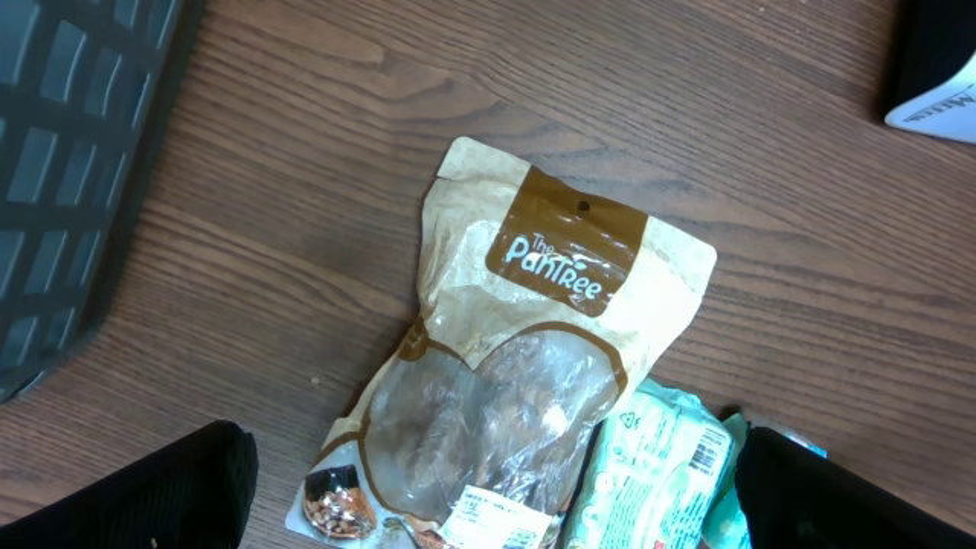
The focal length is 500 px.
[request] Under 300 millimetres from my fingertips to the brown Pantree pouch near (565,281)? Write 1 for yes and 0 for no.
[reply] 1
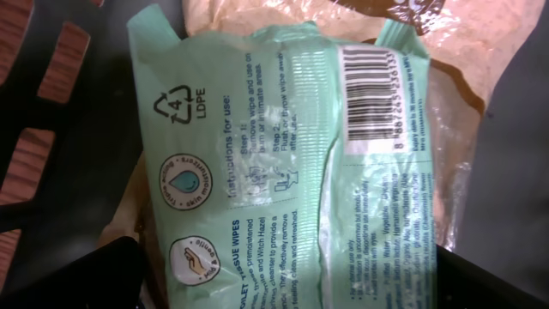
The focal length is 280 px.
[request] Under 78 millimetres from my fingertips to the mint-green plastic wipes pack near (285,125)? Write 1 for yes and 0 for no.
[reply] 1
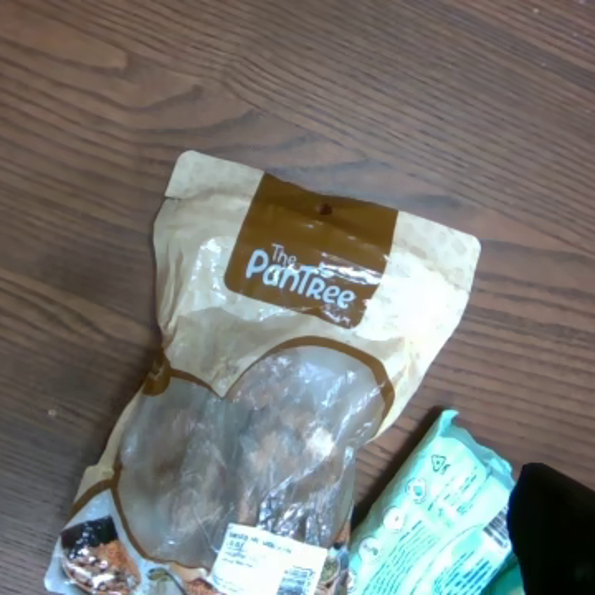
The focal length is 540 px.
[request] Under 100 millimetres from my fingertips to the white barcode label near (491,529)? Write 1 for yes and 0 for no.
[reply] 0
